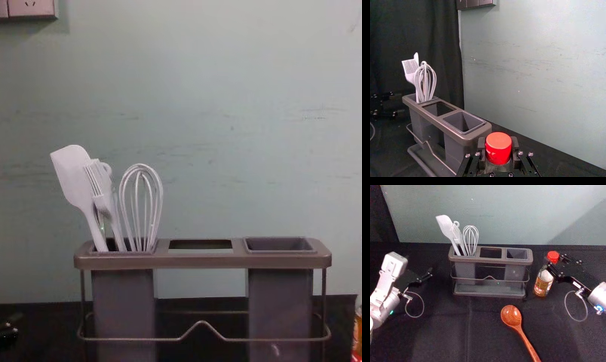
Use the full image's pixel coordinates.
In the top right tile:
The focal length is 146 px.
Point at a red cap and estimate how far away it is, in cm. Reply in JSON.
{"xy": [498, 148], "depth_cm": 13.2}
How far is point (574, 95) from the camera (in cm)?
63.0
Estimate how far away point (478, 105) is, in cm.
104.7
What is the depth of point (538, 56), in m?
0.686
